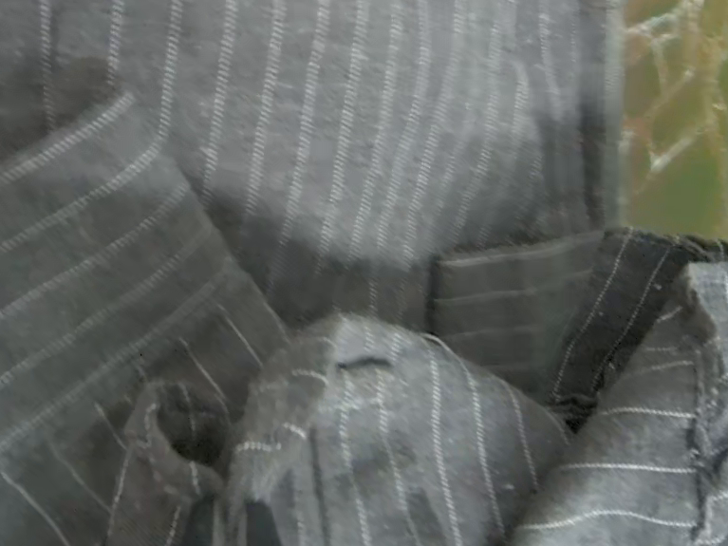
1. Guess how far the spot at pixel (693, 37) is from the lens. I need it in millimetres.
307
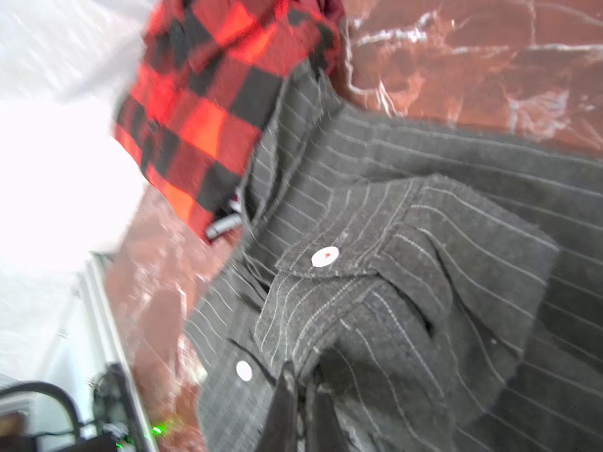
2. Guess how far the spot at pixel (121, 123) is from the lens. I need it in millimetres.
316
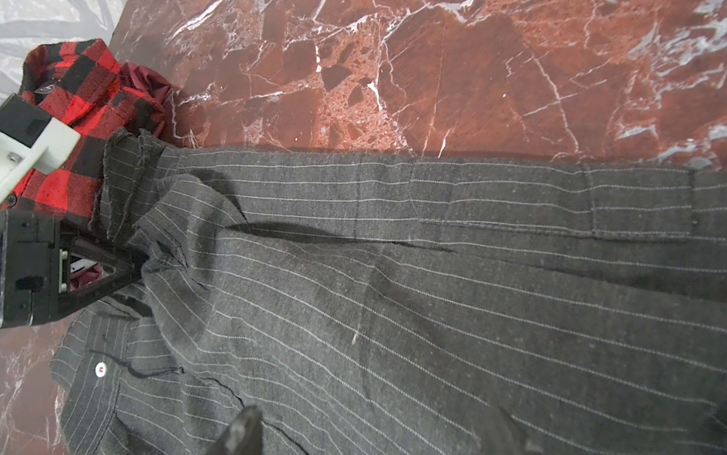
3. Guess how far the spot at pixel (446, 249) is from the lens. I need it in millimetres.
203
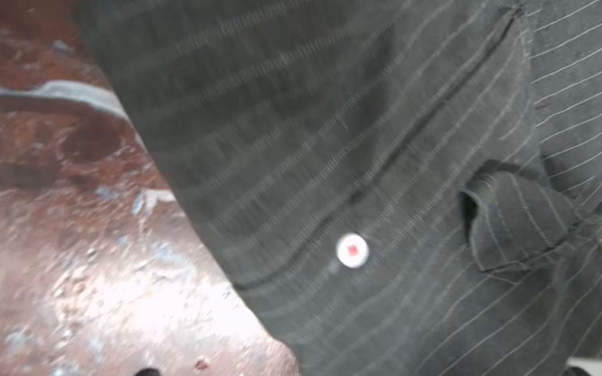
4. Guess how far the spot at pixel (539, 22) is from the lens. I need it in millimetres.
183
